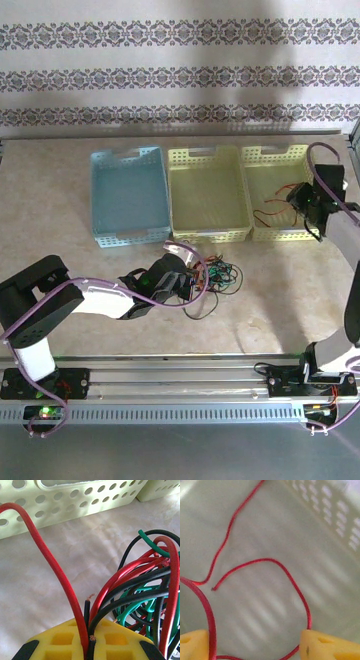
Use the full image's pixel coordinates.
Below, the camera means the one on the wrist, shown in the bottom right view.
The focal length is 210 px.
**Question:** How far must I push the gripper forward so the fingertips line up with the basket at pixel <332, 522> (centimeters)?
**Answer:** 9.9

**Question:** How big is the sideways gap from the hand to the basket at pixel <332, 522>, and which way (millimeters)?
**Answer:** right: 65

